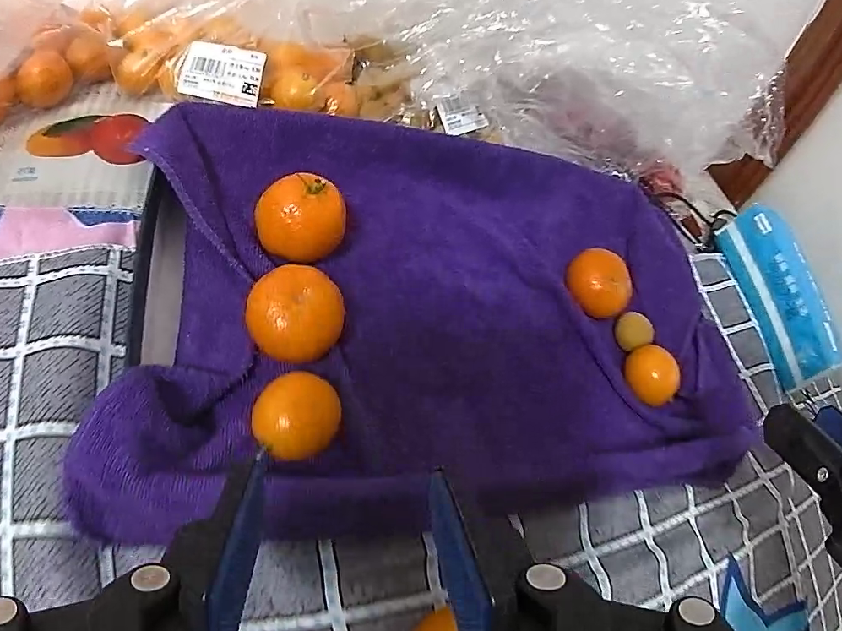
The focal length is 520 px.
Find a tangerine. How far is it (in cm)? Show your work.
Position in the image: (296, 415)
Edge pixels: (266, 447), (329, 383)
Size in the image = sqrt((329 - 266)^2 + (447 - 383)^2) = 90 px
Real size: about 3.3 cm
Distance from the camera = focal length * real size / size in the image = 520 * 3.3 / 90 = 19.1 cm
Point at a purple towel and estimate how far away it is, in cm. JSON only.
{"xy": [465, 361], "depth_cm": 24.7}
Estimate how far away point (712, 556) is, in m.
0.226
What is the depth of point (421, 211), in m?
0.292
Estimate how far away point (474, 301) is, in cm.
26.7
